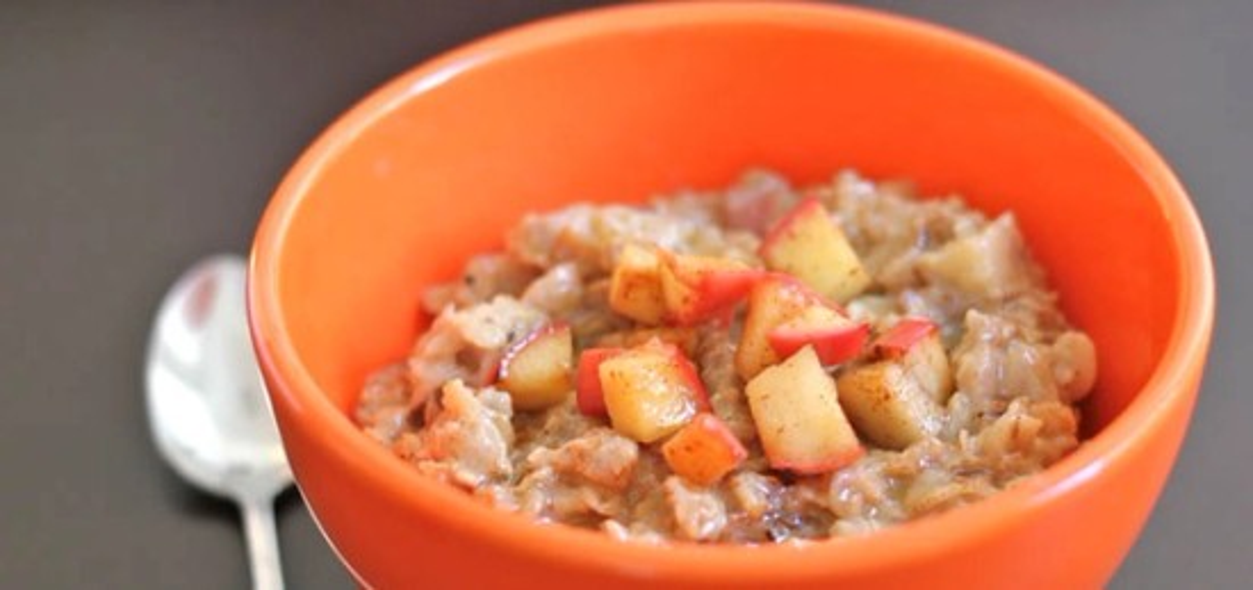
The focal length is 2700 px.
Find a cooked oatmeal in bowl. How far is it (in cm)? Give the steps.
Location: (739, 363)
Edge pixels: (363, 390), (1094, 349)
Span in pixels = sqrt((1094 - 363)^2 + (390 - 349)^2) = 732 px
Physical span: about 11.1 cm
Depth = focal length * physical span / span in pixels = 2700 * 11.1 / 732 = 40.9 cm
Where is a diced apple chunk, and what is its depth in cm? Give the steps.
Location: (800, 418)
Edge pixels: (775, 365), (830, 470)
Span in pixels = sqrt((830 - 775)^2 + (470 - 365)^2) = 119 px
Physical span: about 1.7 cm
Depth = focal length * physical span / span in pixels = 2700 * 1.7 / 119 = 38.6 cm
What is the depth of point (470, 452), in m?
0.395
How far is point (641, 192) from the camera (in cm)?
47.7
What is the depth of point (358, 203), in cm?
44.3
